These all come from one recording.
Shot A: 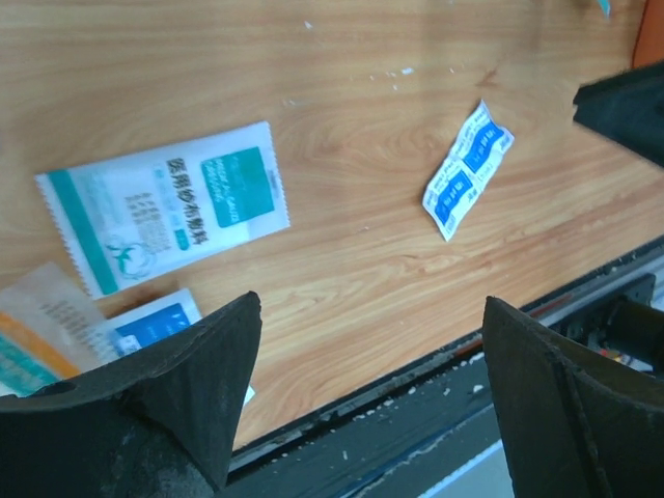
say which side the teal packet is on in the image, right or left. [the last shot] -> left
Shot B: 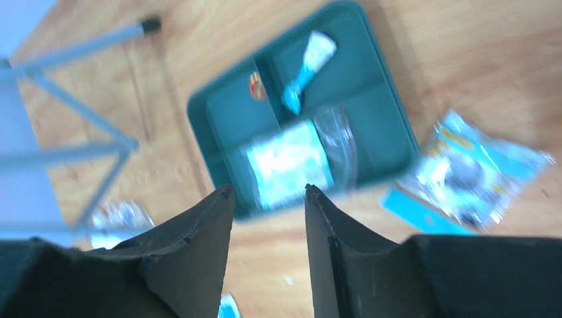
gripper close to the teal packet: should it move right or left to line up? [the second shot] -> right
